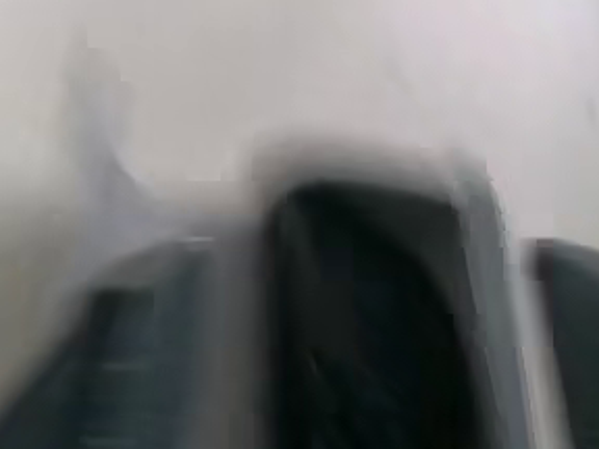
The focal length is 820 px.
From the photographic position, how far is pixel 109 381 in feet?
0.237

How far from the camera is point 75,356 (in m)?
0.075

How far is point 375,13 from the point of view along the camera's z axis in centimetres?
23.3

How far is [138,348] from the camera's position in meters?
0.077

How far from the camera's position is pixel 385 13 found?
0.234m

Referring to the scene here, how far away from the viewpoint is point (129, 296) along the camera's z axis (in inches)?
3.28

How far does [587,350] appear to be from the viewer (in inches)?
3.46
